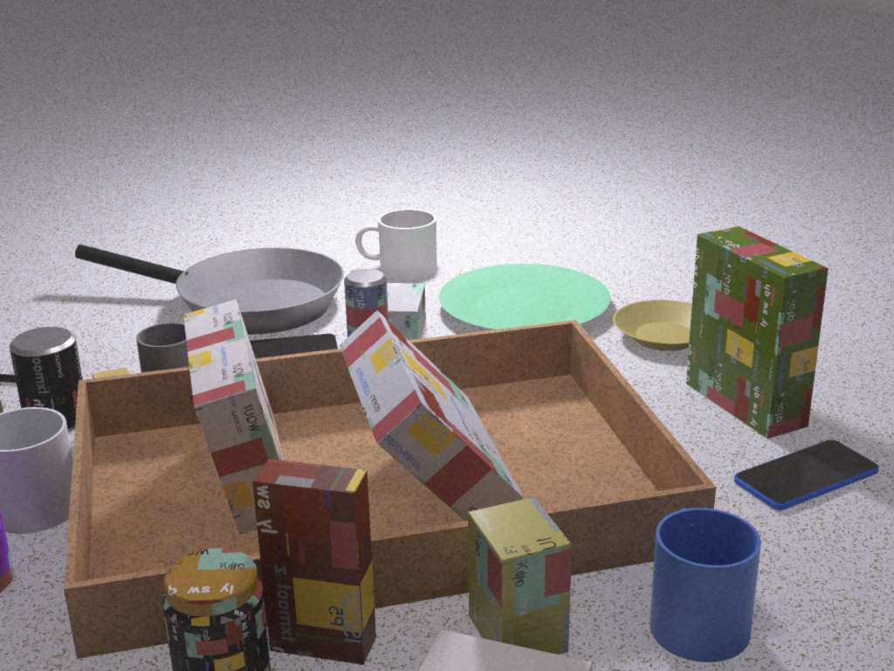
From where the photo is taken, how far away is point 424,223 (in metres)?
1.856

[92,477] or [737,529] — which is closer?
[737,529]

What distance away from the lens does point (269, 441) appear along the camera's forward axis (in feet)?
3.843

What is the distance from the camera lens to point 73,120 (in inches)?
106.28

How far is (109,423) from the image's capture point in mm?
1389

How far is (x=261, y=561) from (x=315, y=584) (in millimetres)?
50

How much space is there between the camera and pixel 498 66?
3108 millimetres

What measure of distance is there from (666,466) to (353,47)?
93.53 inches

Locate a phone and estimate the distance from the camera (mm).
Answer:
(805, 474), 1281 mm

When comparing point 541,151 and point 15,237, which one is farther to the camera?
point 541,151

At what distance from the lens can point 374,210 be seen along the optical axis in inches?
82.79

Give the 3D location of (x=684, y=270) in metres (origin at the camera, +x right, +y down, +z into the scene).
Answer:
(0.364, -0.100, 1.829)

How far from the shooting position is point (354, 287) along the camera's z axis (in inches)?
57.56

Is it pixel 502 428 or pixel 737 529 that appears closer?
pixel 737 529

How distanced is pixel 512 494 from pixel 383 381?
17.1 cm

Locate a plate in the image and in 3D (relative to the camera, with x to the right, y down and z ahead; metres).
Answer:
[523, 295], at (0.111, -0.058, 1.742)

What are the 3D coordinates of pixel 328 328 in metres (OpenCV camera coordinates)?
(-0.164, -0.009, 1.659)

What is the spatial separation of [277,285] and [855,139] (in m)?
1.315

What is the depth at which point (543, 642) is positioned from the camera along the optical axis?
1027 mm
